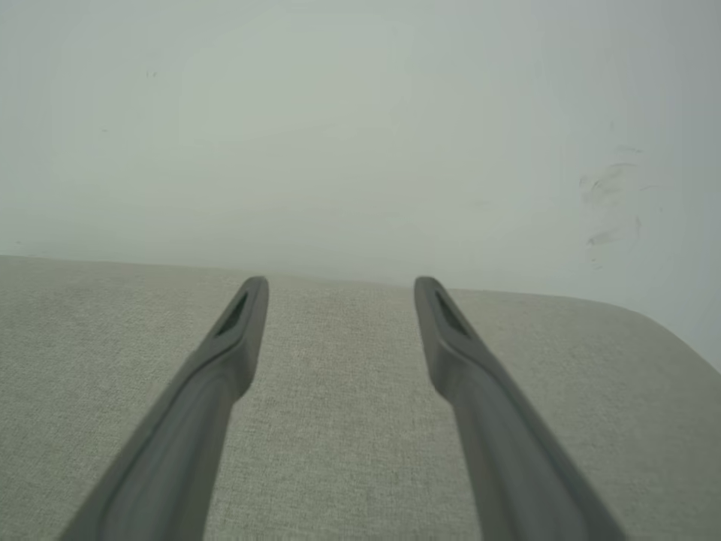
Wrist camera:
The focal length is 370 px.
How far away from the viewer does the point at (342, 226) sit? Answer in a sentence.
The estimated depth of the point at (342, 226) from the camera is 646 millimeters.

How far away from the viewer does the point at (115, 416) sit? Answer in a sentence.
The estimated depth of the point at (115, 416) from the camera is 249 millimeters.

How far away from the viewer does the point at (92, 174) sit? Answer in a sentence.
The estimated depth of the point at (92, 174) from the camera is 628 millimeters.

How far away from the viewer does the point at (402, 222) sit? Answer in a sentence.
The estimated depth of the point at (402, 222) from the camera is 637 millimeters.

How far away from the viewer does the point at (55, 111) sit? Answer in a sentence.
The estimated depth of the point at (55, 111) from the camera is 584 millimeters.

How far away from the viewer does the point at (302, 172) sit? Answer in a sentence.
The estimated depth of the point at (302, 172) from the camera is 610 millimeters.

